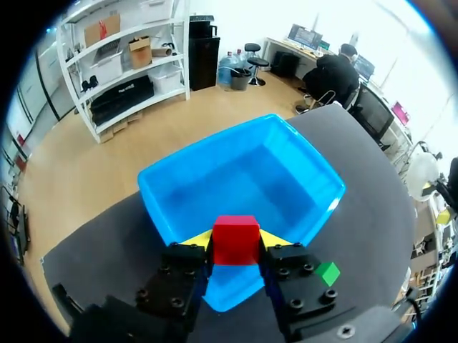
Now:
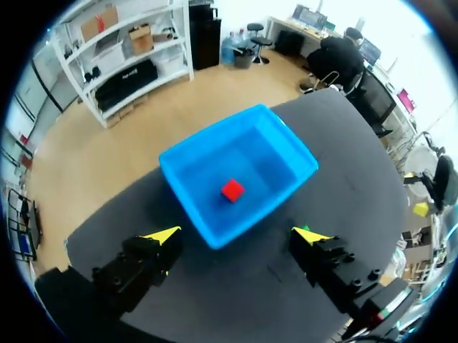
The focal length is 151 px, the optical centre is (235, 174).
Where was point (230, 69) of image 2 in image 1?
[227, 90]
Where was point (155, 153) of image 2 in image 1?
hidden
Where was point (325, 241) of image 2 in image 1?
on the gripper
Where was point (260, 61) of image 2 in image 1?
[256, 83]
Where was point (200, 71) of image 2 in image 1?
[197, 91]
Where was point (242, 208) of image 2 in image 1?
hidden
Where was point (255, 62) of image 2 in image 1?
[251, 83]
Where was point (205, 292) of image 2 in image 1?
out of view
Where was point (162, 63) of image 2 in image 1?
[159, 80]
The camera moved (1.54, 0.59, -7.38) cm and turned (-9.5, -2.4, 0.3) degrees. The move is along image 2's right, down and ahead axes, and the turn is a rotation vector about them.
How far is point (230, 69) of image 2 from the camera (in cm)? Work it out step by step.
Match in image 1: (227, 90)
Lens distortion: too large to triangulate
Depth ≈ 152.8 cm
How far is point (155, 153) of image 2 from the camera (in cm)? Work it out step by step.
Match in image 1: hidden, so can't triangulate
Depth ≈ 105.2 cm
